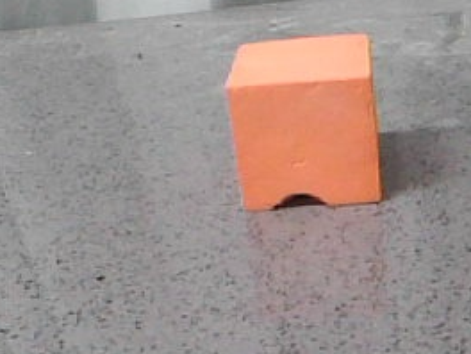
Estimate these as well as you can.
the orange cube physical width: 5.9 cm
